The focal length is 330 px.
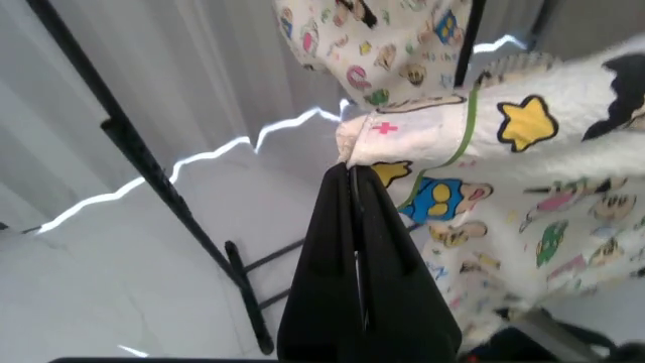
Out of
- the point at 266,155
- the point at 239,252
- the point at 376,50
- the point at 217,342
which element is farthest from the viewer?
the point at 266,155

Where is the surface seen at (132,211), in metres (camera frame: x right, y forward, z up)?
(-0.762, 1.310, -0.112)

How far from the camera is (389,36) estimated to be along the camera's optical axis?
0.56 metres

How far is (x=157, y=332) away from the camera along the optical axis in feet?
3.37

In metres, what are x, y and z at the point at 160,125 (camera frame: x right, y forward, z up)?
(-0.634, 1.283, 0.229)

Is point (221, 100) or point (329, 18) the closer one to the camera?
point (329, 18)

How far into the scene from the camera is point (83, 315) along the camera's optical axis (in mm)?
1077

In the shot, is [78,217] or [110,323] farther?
[78,217]

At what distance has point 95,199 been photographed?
134.5cm

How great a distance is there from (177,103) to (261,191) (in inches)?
18.35

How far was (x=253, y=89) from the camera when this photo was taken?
4.449 feet

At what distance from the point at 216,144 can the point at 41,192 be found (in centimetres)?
66.8

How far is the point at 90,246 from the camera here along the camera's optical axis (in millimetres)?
1228

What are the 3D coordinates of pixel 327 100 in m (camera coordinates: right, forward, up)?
(0.027, 1.551, 0.395)

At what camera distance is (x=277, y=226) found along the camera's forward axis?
4.053ft

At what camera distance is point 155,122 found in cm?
126.5

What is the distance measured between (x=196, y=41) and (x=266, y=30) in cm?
25.6

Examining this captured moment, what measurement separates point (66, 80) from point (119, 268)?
65.5 cm

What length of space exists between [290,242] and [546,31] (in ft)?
5.17

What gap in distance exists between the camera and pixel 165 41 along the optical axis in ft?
3.52

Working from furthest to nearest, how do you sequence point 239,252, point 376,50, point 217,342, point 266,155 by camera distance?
point 266,155
point 239,252
point 217,342
point 376,50

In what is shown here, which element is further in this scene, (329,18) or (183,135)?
(183,135)

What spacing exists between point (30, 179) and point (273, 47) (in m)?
1.01
